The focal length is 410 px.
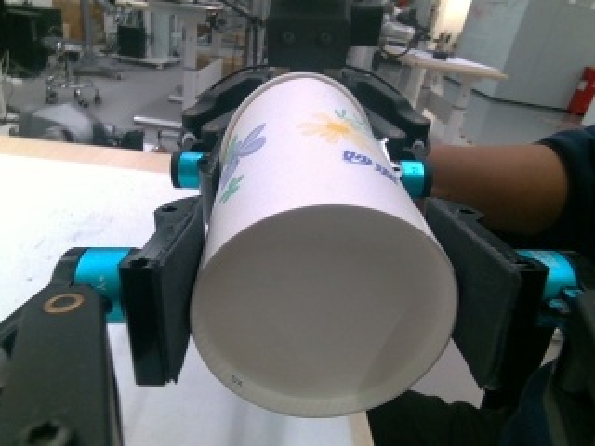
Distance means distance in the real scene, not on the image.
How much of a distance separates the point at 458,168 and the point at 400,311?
27.5 cm

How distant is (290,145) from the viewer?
0.099 m

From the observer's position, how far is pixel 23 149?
514 millimetres

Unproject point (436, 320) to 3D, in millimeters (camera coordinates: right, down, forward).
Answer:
(28, 20, 82)

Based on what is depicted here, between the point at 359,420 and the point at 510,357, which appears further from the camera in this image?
the point at 359,420

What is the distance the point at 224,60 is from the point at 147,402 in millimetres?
3354

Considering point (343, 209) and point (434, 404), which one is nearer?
point (343, 209)

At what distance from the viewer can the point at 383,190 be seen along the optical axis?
8.2 cm

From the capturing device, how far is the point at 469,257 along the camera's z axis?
8.6cm

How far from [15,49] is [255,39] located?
2.844m

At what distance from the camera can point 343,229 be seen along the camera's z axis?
0.243 feet

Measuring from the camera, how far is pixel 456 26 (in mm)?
4775

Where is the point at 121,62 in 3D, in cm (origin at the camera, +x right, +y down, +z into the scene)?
(-201.6, -184.7, 451.0)

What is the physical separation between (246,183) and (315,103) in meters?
0.059

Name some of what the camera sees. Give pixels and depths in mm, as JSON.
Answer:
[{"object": "yellow flower", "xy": [335, 127], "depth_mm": 111}]

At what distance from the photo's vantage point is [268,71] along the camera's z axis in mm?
214

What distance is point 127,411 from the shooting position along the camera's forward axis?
21.0 cm

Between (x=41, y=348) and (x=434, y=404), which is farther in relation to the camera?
(x=434, y=404)
